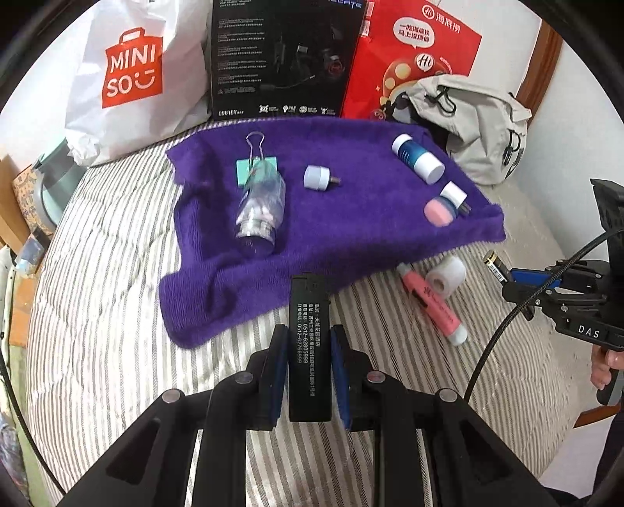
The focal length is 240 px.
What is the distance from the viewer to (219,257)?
5.65 inches

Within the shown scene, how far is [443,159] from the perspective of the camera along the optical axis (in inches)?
11.03

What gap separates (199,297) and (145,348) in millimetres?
71

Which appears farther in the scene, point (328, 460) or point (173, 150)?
point (173, 150)

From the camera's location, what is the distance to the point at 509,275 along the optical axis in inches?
6.51

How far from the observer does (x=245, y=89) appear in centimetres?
27.2

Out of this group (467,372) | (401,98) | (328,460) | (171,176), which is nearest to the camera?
(328,460)

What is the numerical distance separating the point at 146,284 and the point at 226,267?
0.088 m

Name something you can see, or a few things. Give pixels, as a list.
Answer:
- black cable (503, 324)

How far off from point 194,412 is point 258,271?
0.093 metres

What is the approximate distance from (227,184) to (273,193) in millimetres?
65

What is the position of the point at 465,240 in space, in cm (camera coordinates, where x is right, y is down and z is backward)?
(17.2, -3.2, -21.9)

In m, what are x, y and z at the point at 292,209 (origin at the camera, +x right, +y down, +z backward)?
(-0.015, -0.056, -0.217)

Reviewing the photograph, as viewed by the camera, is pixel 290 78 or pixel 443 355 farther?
pixel 290 78

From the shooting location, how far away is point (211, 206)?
181mm

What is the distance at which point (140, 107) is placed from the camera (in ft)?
0.626

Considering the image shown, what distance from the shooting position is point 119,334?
0.459ft

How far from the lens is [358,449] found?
0.124 meters
